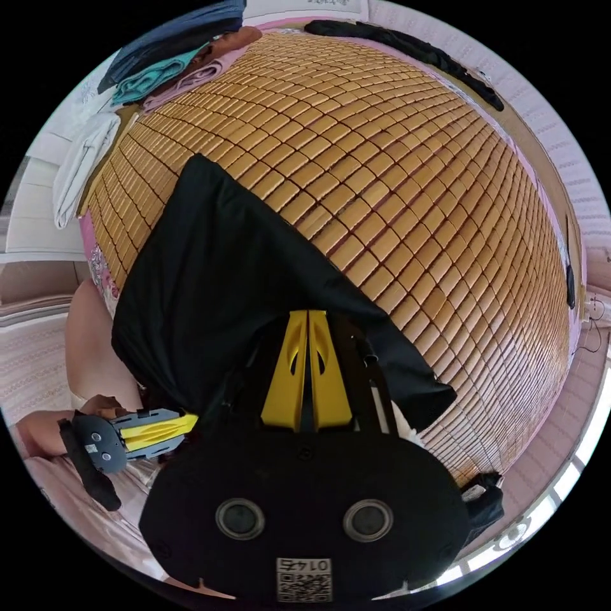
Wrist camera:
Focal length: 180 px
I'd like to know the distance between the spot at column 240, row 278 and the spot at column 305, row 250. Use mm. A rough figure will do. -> 57 mm
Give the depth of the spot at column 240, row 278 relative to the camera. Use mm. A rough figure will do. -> 138 mm
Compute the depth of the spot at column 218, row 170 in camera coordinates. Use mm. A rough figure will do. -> 128 mm
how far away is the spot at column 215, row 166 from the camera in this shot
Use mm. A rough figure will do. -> 127 mm
